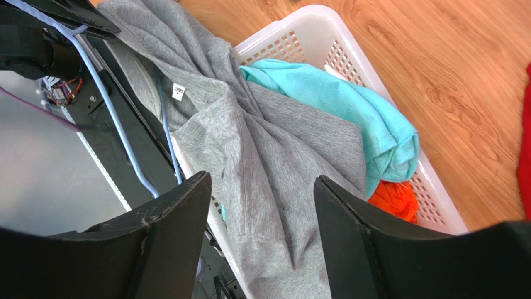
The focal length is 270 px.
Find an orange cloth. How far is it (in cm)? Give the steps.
Pixel: (393, 196)
Endpoints: (377, 187), (418, 207)
Span in the image = sqrt((418 - 377)^2 + (207 - 187)^2) = 46 px
Real span ≈ 5.6 cm
Depth = focal length * real span / span in the image = 270 * 5.6 / 46 = 32.9 cm
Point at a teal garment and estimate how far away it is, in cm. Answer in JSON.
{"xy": [297, 80], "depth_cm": 31.5}
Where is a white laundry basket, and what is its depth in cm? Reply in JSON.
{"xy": [308, 38], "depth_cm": 34.9}
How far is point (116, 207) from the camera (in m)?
0.513
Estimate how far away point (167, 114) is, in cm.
33.0
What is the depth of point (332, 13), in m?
0.305
